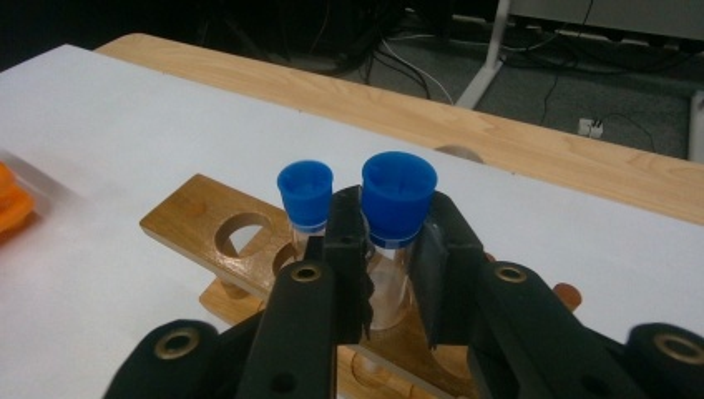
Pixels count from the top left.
Looking at this photo, what's the depth of the wooden rack at (218, 218)? Answer in centimeters. Return JSON. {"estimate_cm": 15.1}
What distance is the blue-capped test tube at (397, 206) from the camera at? Answer in centimeters. Return JSON. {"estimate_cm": 6.7}
In this photo, does point (691, 273) lie less than 30 cm from the point the shot was taken from? Return JSON. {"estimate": true}
Point (613, 221) and point (693, 138): which is further from the camera? Return JSON. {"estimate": "point (693, 138)"}
Length of the straight line joining the blue-capped test tube at (397, 206) and the wooden rack at (218, 218)? Answer in centimeters. Return JSON. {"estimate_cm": 10.6}
